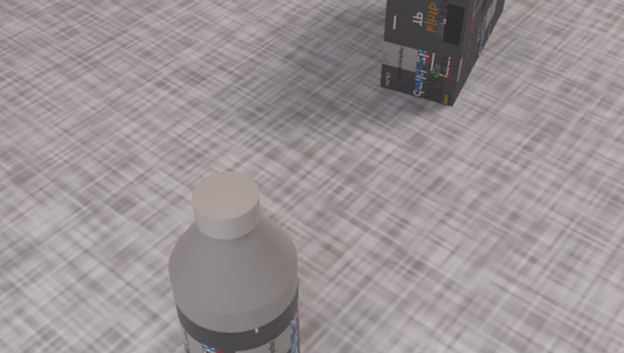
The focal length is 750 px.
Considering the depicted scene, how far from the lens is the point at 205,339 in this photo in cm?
36.1

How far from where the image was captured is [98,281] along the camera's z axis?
0.487 metres

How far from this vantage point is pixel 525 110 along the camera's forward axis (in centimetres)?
61.0

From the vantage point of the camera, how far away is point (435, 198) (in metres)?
0.540

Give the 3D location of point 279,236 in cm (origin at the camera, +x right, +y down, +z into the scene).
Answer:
(-1.6, 2.9, 35.7)

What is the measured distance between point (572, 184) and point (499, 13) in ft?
0.714

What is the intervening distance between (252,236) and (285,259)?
2.5cm

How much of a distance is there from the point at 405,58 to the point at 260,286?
313mm

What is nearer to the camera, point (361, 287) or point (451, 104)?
point (361, 287)

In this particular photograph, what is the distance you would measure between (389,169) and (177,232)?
0.163 meters

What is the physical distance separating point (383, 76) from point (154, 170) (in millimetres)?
203

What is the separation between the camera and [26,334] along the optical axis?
458 millimetres

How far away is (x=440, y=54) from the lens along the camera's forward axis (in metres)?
0.585

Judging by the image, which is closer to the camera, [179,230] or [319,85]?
[179,230]

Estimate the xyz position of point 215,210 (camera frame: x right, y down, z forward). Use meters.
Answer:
(-0.042, 0.015, 0.325)

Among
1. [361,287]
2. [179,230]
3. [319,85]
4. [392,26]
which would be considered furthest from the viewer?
[319,85]

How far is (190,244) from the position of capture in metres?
0.345

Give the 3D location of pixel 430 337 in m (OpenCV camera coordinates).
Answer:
(0.072, 0.098, 0.455)

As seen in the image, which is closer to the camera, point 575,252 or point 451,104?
point 575,252

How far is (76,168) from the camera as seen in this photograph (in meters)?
0.562

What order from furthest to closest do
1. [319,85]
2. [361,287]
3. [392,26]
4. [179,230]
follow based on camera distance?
[319,85], [392,26], [179,230], [361,287]

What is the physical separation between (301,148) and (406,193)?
0.091 meters

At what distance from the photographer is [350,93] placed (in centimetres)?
62.7
